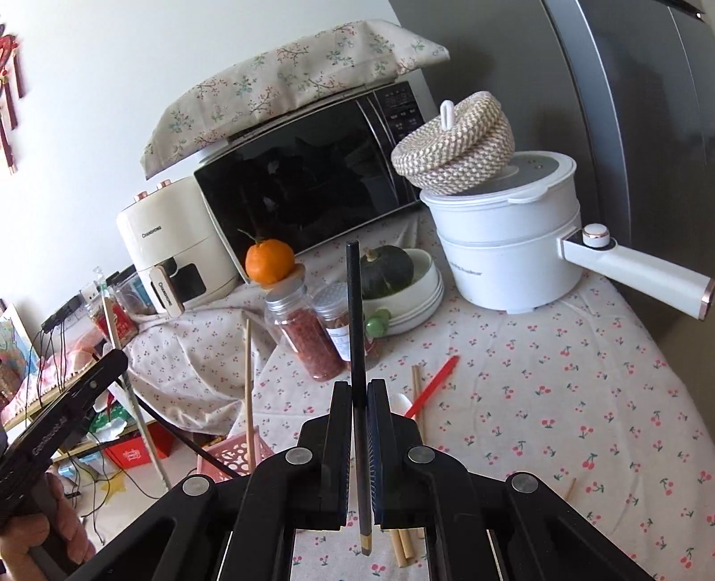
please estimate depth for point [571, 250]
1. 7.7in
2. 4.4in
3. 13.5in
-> 3
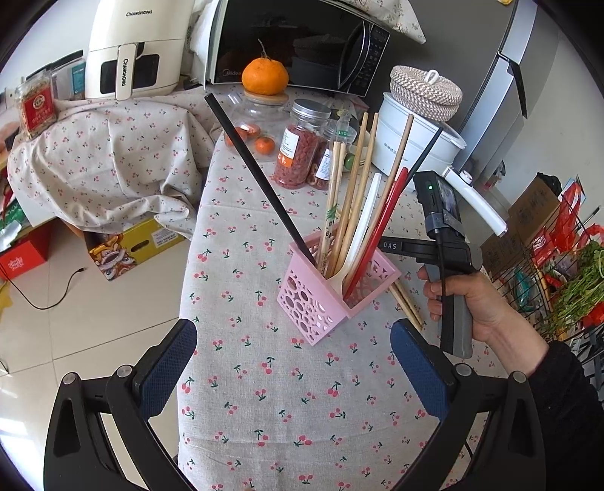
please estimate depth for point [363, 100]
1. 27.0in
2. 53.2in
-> 1
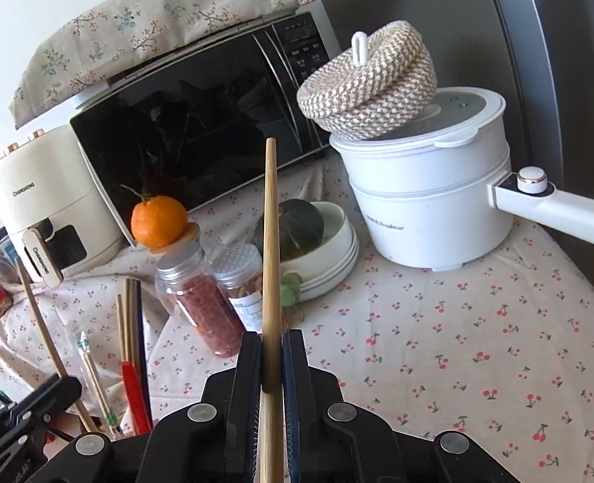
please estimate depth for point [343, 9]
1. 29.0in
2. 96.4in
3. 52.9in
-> 1
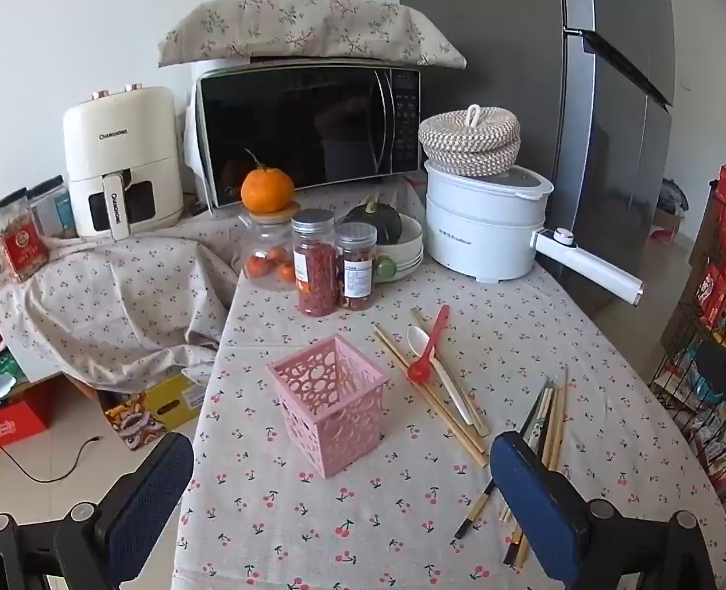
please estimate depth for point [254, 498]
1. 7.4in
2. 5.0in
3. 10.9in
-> 3
